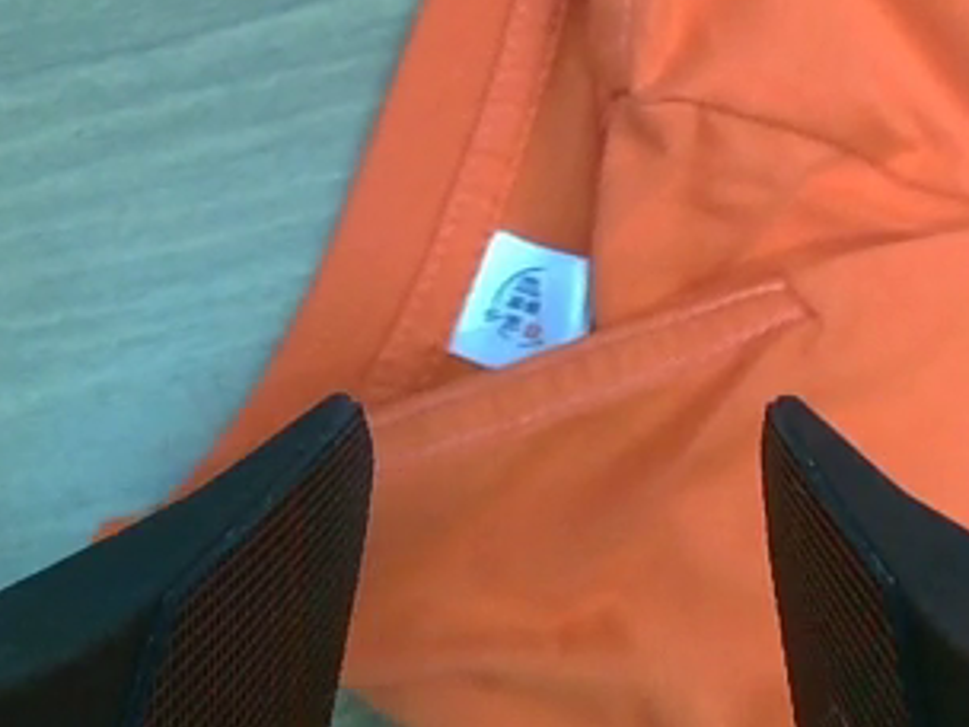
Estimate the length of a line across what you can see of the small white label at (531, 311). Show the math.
Real span ≈ 2.4 cm
Edges: (469, 291), (588, 329)
Apparent span = √((588 - 469)² + (329 - 291)²) = 125 px
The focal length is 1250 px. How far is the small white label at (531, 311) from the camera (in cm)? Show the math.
Depth = focal length · real span / apparent span = 1250 · 2.4 / 125 = 24.0 cm
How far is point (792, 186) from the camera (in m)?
0.238
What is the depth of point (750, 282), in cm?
23.5
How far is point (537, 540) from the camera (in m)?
0.224
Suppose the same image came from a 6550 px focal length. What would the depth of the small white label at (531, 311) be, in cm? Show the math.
Depth = focal length · real span / apparent span = 6550 · 2.4 / 125 = 125.8 cm
